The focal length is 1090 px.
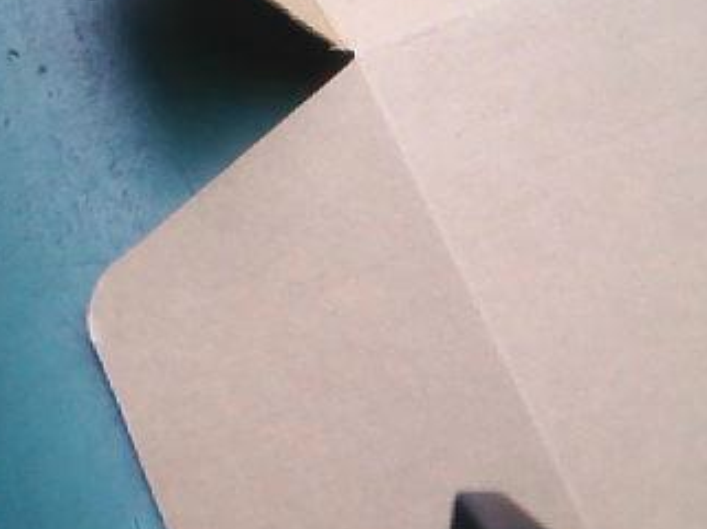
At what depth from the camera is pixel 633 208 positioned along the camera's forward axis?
318 millimetres

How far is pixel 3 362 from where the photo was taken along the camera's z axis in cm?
28.4

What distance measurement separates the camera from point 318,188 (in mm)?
310

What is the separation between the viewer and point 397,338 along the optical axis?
0.298 metres

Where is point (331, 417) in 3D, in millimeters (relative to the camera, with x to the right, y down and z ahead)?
(-6, 41, 288)

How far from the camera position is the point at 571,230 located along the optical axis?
314mm

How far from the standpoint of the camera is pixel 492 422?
0.293 m

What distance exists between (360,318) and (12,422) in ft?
0.320

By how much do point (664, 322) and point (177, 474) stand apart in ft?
0.448

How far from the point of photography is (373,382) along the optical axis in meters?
0.293

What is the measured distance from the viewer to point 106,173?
1.001ft

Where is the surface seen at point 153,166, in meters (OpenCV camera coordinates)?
(-0.057, -0.028, 0.307)

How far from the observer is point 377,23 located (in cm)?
33.0

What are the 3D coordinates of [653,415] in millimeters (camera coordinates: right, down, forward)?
(77, 40, 298)

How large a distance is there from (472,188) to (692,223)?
6.0 centimetres

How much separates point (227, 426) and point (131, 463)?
0.027 meters

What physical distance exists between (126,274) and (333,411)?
0.068 meters

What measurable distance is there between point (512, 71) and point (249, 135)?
79mm
